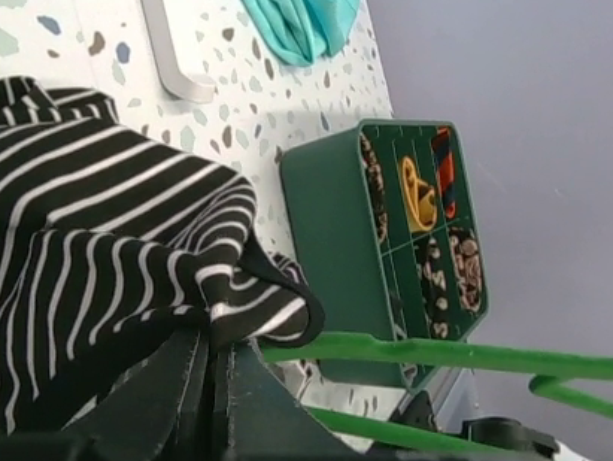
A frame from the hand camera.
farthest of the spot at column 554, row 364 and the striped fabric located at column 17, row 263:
spot at column 554, row 364
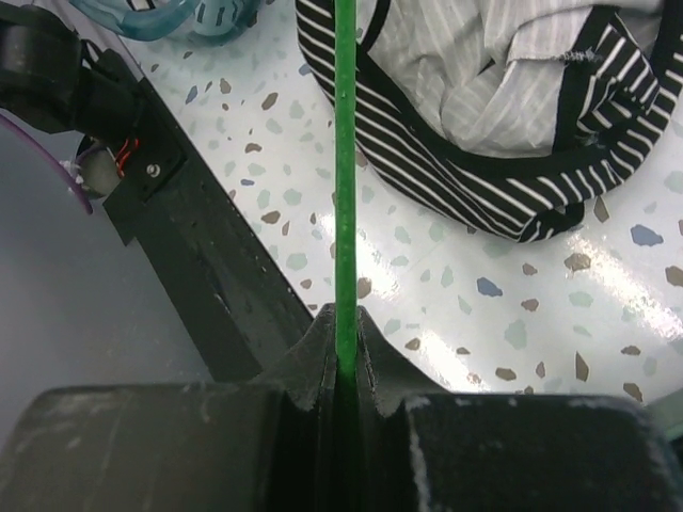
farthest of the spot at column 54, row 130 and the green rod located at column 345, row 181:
spot at column 54, row 130
